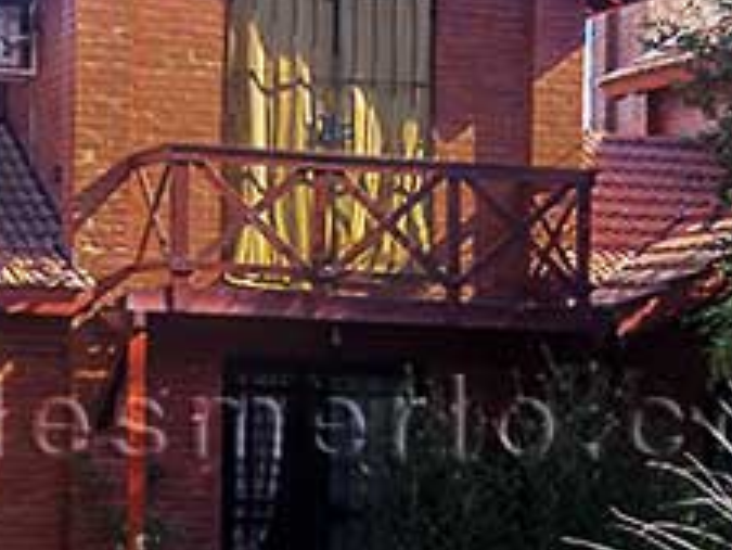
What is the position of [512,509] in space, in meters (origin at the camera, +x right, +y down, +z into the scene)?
(0.93, 1.50, 15.46)

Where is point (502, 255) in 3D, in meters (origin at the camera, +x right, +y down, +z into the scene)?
(0.93, -0.13, 16.70)

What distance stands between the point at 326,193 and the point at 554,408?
2.10 meters

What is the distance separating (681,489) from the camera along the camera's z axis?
615 inches

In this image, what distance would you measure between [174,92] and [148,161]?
64cm

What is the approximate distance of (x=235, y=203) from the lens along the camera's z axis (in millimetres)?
16373

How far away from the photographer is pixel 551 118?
1762 centimetres

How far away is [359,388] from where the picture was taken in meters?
17.3

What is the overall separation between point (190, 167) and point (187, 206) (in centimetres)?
27

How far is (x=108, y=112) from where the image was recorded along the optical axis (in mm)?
16411

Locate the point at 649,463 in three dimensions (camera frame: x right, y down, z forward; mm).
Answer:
(1825, 1224, 15741)

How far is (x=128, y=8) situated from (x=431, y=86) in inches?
91.5

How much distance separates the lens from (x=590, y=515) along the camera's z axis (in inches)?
607

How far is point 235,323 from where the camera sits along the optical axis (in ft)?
54.7

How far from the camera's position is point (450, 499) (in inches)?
609

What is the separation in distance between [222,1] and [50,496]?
3647 mm

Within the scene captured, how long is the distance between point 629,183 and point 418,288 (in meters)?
3.32

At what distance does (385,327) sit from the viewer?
16698 mm
